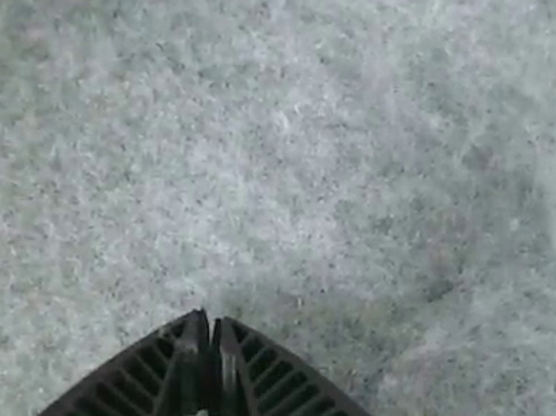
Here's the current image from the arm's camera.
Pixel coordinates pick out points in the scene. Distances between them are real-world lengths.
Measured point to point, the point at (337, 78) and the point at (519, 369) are 9 cm apart.
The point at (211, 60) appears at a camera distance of 16 cm.
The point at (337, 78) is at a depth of 17 cm.
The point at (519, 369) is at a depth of 16 cm.
